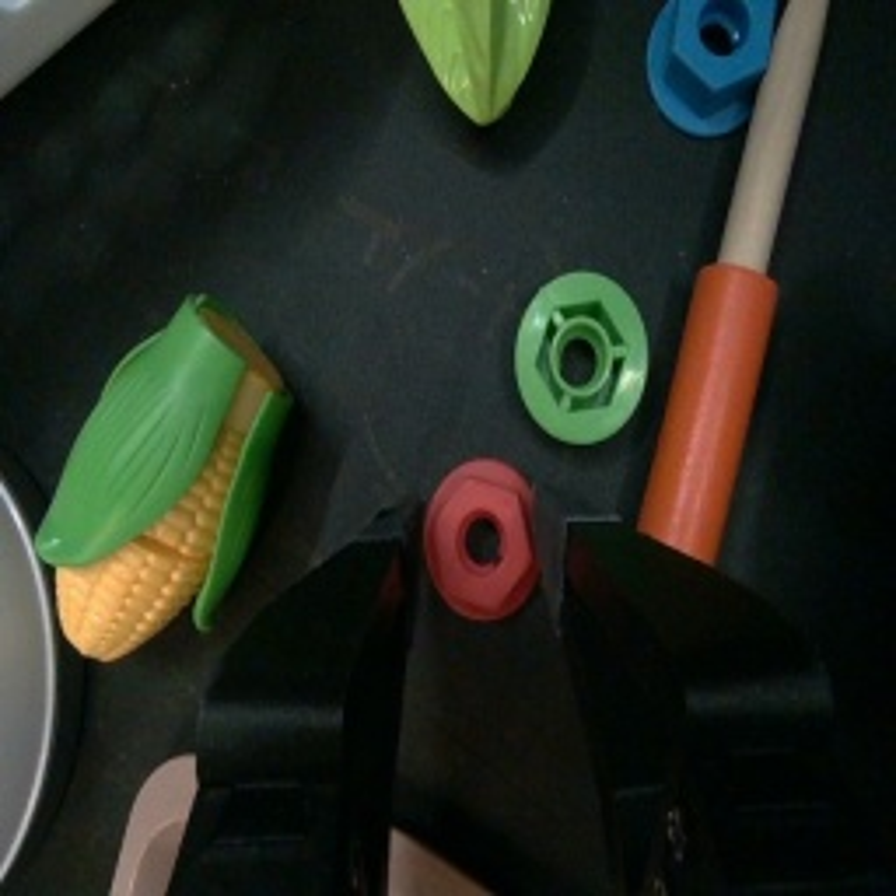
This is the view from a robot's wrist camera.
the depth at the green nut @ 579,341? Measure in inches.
5.7 in
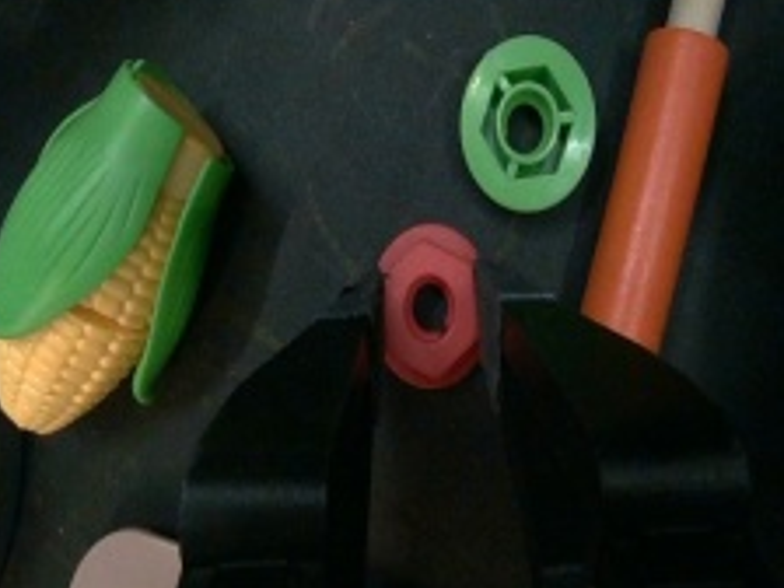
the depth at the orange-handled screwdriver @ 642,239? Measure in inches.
5.1 in
